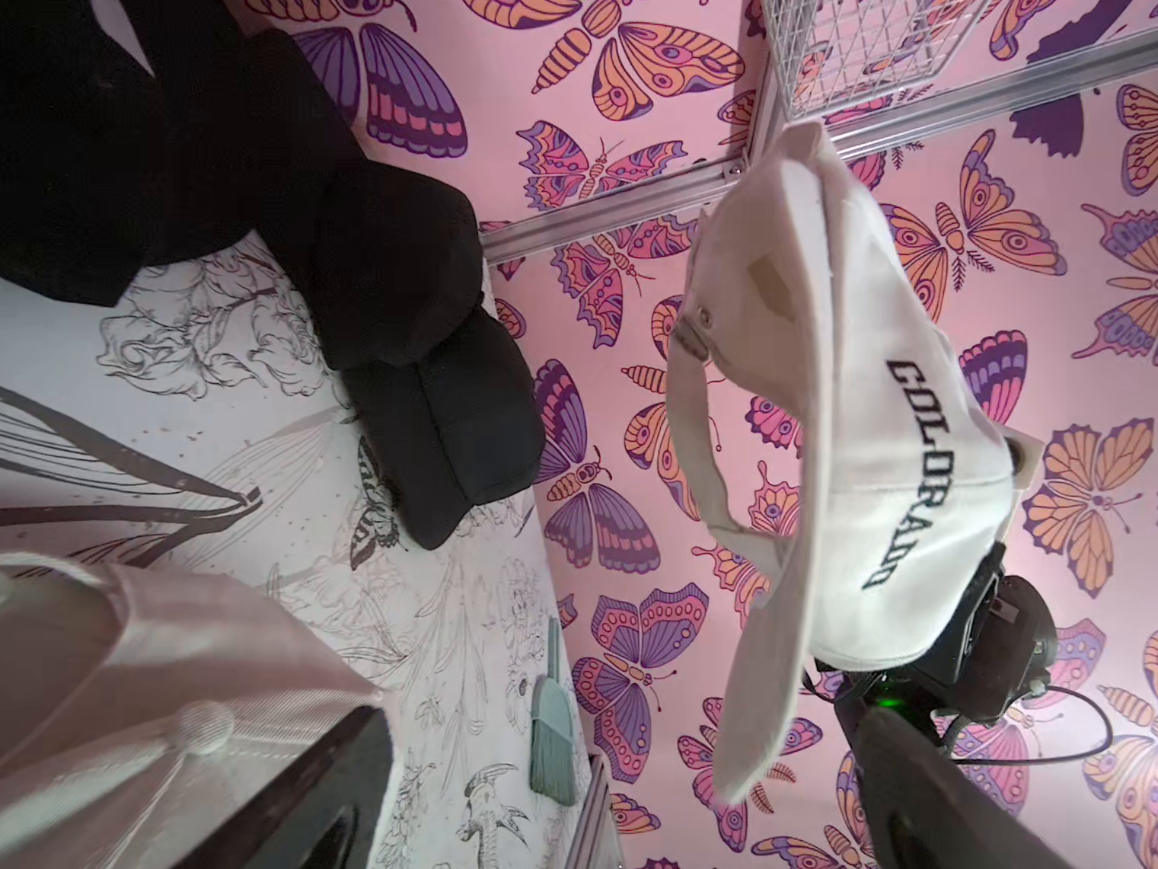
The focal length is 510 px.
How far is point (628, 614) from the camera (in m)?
0.765
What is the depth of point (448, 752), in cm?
39.7
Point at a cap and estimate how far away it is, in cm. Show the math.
Pixel: (446, 410)
Endpoints: (378, 464), (532, 391)
Size in pixels = sqrt((532 - 378)^2 + (464 - 391)^2) = 170 px
Actual size: about 15.2 cm
Depth = focal length * actual size / size in pixels = 510 * 15.2 / 170 = 45.6 cm
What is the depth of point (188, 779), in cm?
12.7
